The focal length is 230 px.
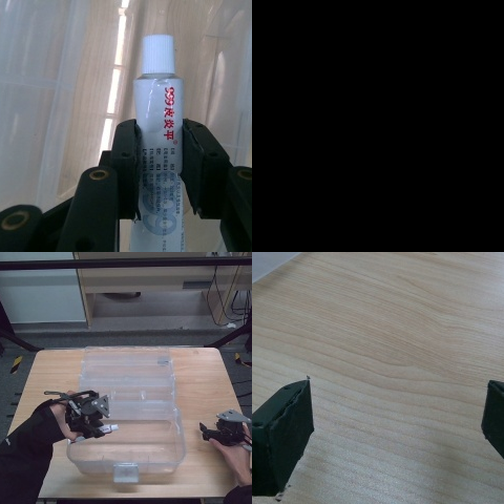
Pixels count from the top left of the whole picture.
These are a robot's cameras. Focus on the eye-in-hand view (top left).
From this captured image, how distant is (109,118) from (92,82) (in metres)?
0.04

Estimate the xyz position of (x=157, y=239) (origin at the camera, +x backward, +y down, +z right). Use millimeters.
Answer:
(-95, 48, 14)

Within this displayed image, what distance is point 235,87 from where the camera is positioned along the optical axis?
24.5cm

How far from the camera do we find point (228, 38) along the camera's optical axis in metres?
0.25

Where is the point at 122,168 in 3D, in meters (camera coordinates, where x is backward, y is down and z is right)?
(-0.076, 0.014, -0.001)

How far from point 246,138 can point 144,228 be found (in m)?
0.19

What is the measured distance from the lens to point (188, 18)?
0.827ft

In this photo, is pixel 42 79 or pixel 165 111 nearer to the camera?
pixel 165 111

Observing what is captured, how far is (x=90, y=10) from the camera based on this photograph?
0.26 m

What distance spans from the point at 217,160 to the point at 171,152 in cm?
2.5

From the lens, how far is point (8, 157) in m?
0.27

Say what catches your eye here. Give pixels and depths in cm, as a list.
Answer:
- tube (161, 130): 9.7 cm
- ribbed white cap (157, 51): 10.1 cm

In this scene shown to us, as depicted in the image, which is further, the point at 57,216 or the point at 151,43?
the point at 151,43

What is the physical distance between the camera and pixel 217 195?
7.8 cm

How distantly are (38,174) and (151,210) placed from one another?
203mm

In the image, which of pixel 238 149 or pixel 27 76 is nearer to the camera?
pixel 238 149

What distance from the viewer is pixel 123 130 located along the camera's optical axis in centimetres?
9.7

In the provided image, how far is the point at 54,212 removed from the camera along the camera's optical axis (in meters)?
0.07
